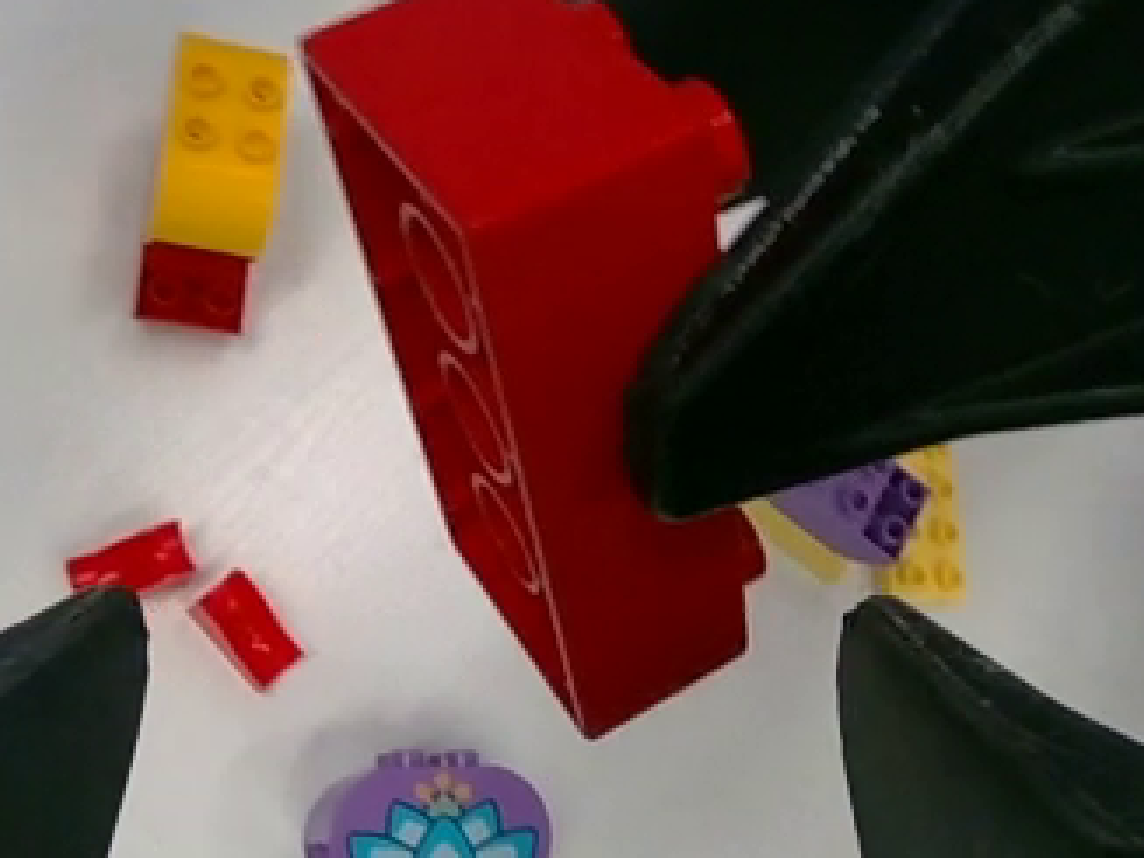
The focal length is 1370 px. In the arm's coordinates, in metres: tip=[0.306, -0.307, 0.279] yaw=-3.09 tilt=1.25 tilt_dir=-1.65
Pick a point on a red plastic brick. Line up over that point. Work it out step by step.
Red plastic brick: at (533, 183)
Where the gripper would land: (481, 621)
Gap right in the picture ≈ -0.021 m (measured parallel to the ground, though from here the point appears right of the landing spot)
Gap up in the picture ≈ 0.013 m
Picture right, in the arm's axes = (cos(yaw), sin(yaw)) = (cos(-3.09), sin(-3.09)) = (-0.999, -0.052)
Picture up, in the arm's axes = (-sin(yaw), cos(yaw)) = (0.052, -0.999)
Move = gap right * picture right + gap up * picture up = -0.021 * (-0.999, -0.052) + 0.013 * (0.052, -0.999) = (0.022, -0.012) m
Goal = tip + move = (0.306, -0.307) + (0.022, -0.012) = (0.328, -0.319) m
Length of the move = sqrt(0.022^2 + (-0.012)^2) = 0.025 m
Lined up to begin with (within 0.02 m)? 0.025 >= 0.02, so no
